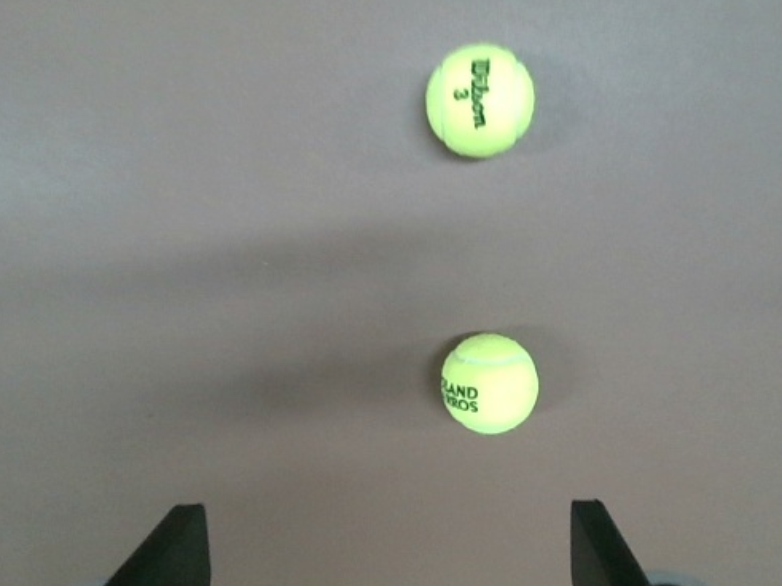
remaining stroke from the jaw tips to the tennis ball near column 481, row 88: 8 inches
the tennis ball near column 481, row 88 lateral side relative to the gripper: right
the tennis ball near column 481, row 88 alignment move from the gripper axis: right: 2 inches; up: 6 inches
